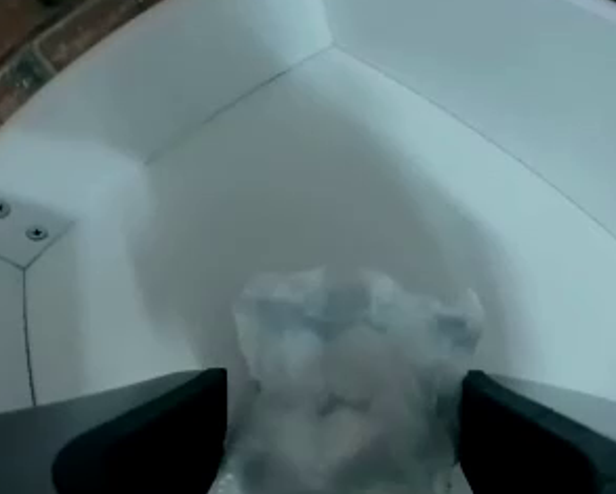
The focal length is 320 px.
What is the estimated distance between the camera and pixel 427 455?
0.07m

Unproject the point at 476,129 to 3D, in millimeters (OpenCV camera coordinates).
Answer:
(85, -59, 140)

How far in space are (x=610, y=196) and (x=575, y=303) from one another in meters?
0.05

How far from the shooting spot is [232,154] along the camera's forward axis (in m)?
0.17

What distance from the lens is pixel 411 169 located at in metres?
0.14

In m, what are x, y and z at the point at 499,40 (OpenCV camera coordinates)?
(0.080, -0.086, 0.103)

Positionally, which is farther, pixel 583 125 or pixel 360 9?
pixel 360 9

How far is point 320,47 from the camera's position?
19.0 centimetres

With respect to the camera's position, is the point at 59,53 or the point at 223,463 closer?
the point at 223,463

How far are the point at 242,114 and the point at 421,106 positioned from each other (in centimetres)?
10.7

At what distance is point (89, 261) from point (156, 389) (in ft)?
0.46

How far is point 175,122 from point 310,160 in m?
0.09

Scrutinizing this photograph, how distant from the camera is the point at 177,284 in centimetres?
15.1

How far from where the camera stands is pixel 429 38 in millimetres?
130

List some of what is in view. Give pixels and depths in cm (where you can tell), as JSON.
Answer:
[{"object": "crumpled whitish wad", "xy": [343, 406]}, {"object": "drawer floor", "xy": [549, 312], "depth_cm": 10.1}]

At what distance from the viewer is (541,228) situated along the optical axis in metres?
0.12

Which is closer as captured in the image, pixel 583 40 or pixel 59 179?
pixel 583 40

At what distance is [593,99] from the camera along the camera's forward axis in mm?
84
